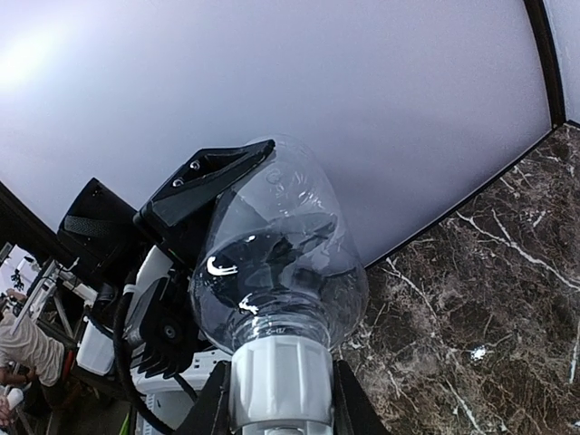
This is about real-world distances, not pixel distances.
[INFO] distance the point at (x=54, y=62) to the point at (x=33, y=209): 27.5 cm
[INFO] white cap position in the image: (x=279, y=381)
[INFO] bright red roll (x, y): can't see any bright red roll
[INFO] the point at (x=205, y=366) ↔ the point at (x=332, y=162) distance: 36.9 cm
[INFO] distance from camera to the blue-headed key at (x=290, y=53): not found
